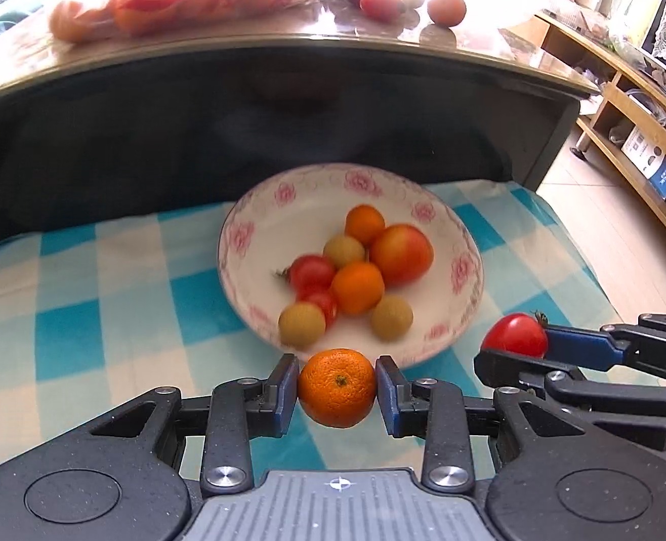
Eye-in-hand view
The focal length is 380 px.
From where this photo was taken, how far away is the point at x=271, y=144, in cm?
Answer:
27.7
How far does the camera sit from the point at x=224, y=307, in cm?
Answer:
25.1
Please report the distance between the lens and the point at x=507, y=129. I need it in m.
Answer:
0.326
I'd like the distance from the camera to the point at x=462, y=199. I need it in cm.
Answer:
35.2
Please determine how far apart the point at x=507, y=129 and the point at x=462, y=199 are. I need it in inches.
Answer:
3.4
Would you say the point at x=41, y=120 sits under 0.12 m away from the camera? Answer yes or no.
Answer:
No
